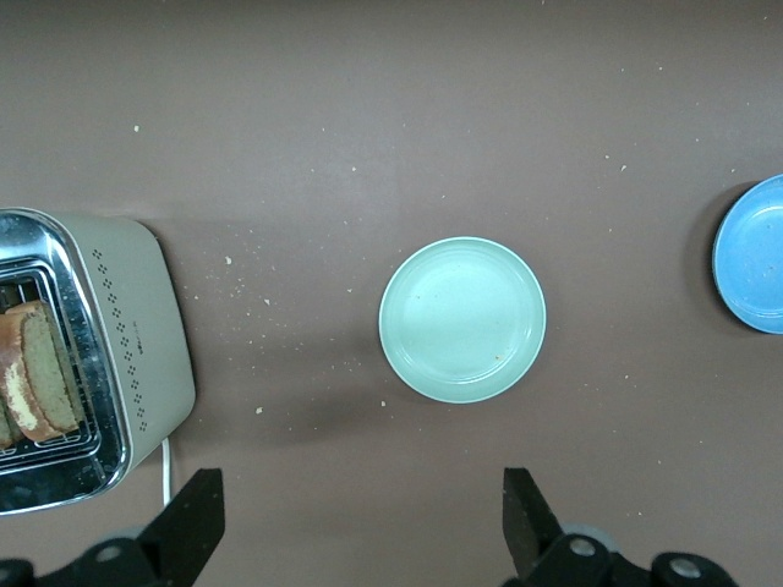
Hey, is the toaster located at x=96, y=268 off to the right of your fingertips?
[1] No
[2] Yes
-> [1]
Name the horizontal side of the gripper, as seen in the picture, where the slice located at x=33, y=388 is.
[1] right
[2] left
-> [2]
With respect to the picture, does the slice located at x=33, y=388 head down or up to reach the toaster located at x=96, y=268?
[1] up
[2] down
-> [1]
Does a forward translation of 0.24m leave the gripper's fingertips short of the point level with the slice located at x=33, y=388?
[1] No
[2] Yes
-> [1]
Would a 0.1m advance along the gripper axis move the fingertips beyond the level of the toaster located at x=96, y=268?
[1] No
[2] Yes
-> [1]
